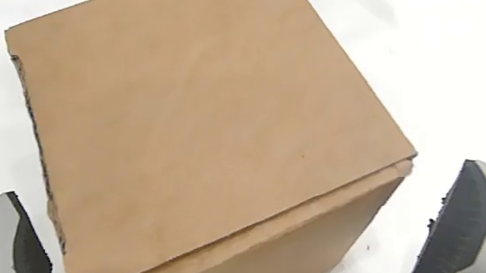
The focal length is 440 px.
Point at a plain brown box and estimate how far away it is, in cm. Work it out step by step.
Location: (197, 143)
Edges: (48, 202), (372, 90)
Size in the image = √((372 − 48)² + (202 − 90)²) = 343 px
True size ≈ 8.0 cm
Distance = focal length × true size ÷ size in the image = 440 × 8.0 ÷ 343 = 10.3 cm
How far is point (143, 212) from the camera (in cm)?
9.5
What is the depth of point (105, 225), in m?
0.094
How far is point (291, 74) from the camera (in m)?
0.110
